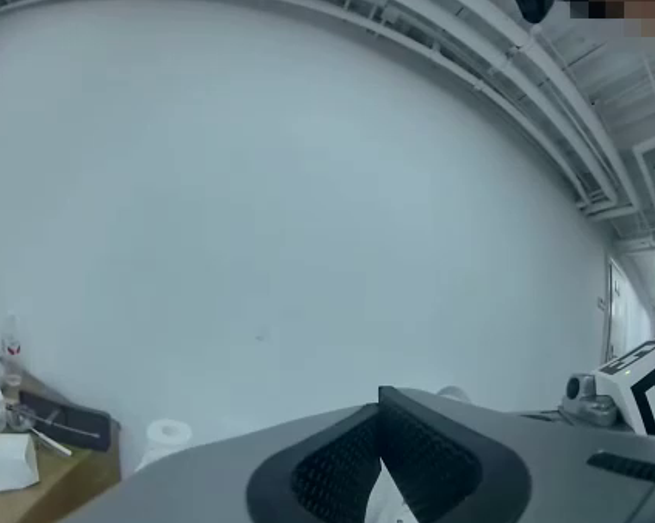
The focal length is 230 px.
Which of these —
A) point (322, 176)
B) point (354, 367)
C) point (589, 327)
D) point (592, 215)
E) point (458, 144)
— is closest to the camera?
point (354, 367)

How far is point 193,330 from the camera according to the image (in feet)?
2.067

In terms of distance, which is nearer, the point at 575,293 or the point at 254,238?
the point at 254,238

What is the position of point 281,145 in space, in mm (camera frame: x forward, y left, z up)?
(782, 168, 401)

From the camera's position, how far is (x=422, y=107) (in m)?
0.977

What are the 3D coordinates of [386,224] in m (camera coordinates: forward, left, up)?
(0.818, -0.212, 0.137)

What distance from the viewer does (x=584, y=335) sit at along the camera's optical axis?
1.057 metres

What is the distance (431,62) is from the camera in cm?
103.7

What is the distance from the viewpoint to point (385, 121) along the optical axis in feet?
2.965

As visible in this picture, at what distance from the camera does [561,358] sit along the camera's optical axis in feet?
3.121

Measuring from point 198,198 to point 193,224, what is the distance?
84 mm

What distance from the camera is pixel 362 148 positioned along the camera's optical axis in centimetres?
85.2

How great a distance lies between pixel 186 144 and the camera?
0.714 m

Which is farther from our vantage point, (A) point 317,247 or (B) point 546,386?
(B) point 546,386

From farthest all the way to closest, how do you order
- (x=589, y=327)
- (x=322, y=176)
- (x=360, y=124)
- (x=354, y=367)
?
(x=589, y=327) → (x=360, y=124) → (x=322, y=176) → (x=354, y=367)

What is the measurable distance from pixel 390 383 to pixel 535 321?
0.947 m

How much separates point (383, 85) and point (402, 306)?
1020 mm

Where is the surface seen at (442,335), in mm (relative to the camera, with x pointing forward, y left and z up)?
(790, -433, -288)

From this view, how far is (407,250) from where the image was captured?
817mm

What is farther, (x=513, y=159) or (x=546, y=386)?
(x=513, y=159)

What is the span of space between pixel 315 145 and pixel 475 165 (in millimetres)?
814

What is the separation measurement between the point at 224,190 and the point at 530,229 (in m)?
1.529

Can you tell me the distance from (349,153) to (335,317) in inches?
23.43
